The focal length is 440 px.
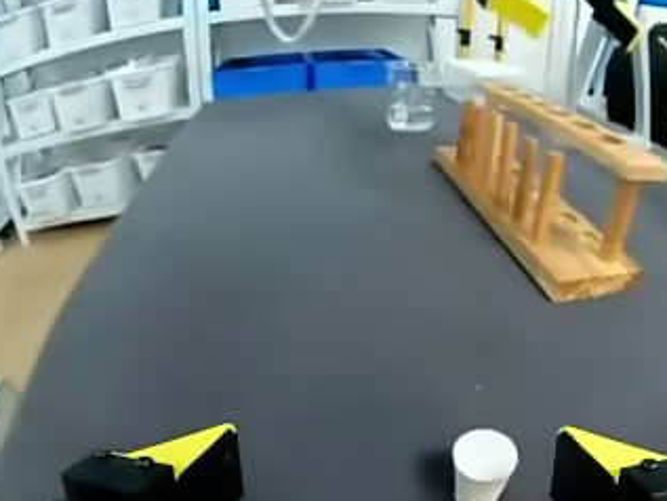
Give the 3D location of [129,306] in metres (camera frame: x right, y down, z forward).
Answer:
(-0.127, 0.032, 0.253)

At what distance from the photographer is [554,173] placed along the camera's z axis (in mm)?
234

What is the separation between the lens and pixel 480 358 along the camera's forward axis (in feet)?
0.650

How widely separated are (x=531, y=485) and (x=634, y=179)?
161mm

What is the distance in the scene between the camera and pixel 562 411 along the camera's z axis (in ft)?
0.538

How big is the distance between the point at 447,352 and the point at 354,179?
229 millimetres

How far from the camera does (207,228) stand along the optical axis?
13.10 inches

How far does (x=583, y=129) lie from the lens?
0.241 metres

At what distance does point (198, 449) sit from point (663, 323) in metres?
0.248

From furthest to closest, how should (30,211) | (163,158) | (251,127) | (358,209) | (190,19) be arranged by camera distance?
(30,211)
(190,19)
(251,127)
(163,158)
(358,209)

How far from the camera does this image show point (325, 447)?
6.43 inches

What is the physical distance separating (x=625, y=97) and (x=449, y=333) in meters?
1.686

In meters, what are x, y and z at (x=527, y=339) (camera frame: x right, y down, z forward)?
(0.097, 0.045, 0.205)

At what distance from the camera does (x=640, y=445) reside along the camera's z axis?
0.139m

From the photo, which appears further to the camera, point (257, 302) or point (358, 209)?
point (358, 209)

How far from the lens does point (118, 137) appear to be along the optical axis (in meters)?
2.156

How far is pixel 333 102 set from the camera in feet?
2.329

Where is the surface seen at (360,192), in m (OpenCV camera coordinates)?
(0.023, -0.049, 0.374)

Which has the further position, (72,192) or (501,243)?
(72,192)

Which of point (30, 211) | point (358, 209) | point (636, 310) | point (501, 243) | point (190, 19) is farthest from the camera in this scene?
point (30, 211)

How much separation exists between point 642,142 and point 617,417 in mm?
500

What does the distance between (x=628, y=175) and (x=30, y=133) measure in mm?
2479

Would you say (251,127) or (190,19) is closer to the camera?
(251,127)
